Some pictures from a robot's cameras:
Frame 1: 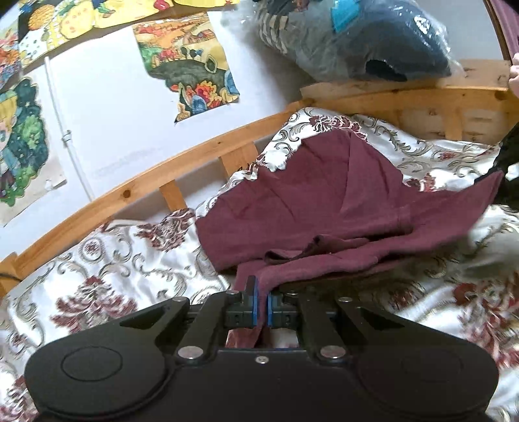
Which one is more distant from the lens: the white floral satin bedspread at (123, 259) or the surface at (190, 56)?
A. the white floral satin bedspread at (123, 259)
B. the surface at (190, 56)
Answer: B
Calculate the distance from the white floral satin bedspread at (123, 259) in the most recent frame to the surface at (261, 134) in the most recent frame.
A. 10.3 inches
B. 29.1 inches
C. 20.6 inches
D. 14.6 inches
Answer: C
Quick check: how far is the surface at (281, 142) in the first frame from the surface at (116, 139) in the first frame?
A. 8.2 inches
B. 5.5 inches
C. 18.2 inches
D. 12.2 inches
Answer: C
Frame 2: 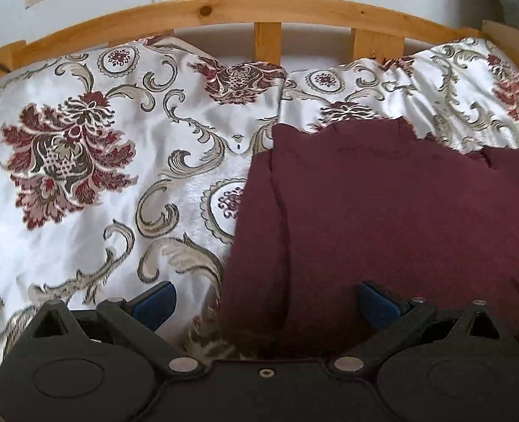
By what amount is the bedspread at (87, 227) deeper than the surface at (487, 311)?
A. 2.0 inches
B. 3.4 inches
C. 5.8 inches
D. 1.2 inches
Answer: C
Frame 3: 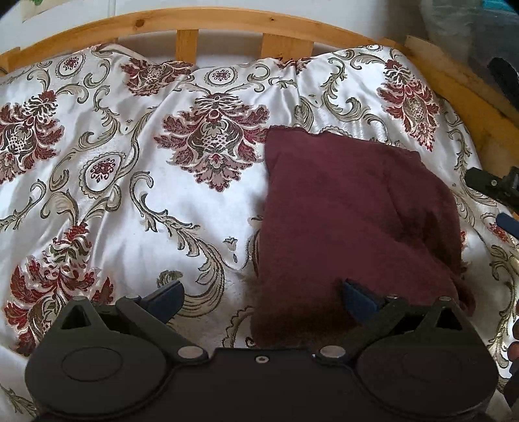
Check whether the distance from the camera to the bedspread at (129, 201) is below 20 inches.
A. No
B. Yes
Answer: B
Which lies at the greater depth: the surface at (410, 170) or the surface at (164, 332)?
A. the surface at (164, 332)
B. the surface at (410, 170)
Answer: B
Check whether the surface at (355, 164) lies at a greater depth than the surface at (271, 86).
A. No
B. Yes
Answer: A
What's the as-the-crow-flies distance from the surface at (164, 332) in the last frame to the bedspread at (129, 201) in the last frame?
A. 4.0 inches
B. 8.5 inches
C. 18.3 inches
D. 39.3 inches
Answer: B
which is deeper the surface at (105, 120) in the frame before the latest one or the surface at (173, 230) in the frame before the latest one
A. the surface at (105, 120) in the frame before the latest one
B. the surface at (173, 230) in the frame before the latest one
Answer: A
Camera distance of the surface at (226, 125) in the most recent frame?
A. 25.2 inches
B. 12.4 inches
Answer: B
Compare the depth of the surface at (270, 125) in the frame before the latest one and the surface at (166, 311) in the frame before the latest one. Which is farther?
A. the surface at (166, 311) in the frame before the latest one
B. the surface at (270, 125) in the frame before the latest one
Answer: B
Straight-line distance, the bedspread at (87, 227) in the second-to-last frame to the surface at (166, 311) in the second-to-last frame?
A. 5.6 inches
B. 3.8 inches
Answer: A
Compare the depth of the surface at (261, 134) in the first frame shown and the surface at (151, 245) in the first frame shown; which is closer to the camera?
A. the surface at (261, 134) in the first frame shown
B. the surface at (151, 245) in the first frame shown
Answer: B
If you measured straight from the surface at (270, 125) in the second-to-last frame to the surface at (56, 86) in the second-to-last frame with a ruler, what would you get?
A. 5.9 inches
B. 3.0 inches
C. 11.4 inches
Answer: C
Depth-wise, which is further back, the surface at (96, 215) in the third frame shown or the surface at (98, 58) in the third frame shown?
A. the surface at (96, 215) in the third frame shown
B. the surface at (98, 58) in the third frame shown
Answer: B
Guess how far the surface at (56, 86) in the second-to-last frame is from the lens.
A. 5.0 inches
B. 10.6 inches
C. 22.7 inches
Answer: B
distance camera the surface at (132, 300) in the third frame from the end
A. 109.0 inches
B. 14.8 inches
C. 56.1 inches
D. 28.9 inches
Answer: B
